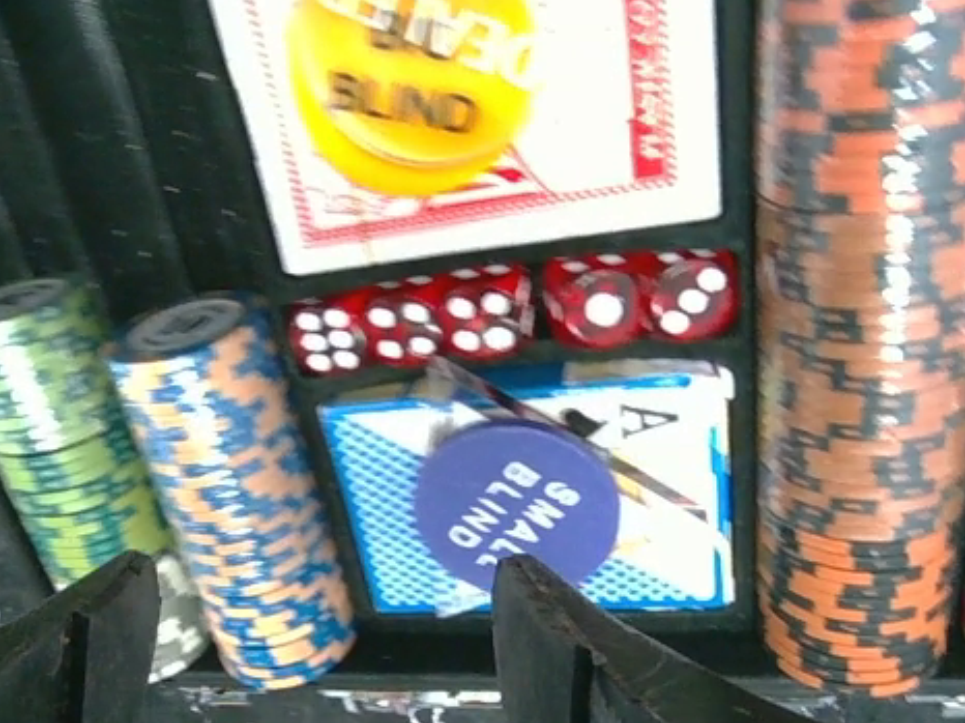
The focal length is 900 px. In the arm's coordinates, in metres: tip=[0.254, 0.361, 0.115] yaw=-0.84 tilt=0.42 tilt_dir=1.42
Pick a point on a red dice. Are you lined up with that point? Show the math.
Red dice: at (489, 309)
Going straight down, the gripper lands at: (410, 388)
Gap right in the picture ≈ 0.017 m
Gap up in the picture ≈ 0.020 m
Picture right, in the arm's axes = (cos(yaw), sin(yaw)) = (cos(-0.84), sin(-0.84)) = (0.667, -0.745)
Picture up, in the arm's axes = (-sin(yaw), cos(yaw)) = (0.745, 0.667)
Move = gap right × picture right + gap up × picture up = 0.017 × (0.667, -0.745) + 0.020 × (0.745, 0.667) = (0.026, 0.001) m
Target = tip + move = (0.254, 0.361) + (0.026, 0.001) = (0.280, 0.362) m
Distance to move = √(0.026² + 0.001²) = 0.026 m
Lined up (within 0.02 m)? 0.026 ≥ 0.02, so no
